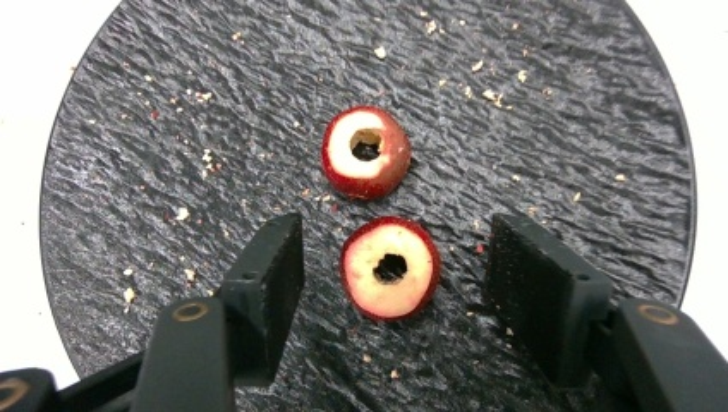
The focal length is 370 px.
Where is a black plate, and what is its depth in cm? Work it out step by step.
Location: (584, 126)
Opposite edges: (42, 205), (694, 205)
Size in the image = 694 − 42 = 652 px
Physical size ≈ 21.0 cm
Distance = focal length × physical size / size in the image = 370 × 21.0 / 652 = 11.9 cm
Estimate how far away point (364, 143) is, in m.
0.13
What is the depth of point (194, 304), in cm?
6.6
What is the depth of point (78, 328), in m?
0.13
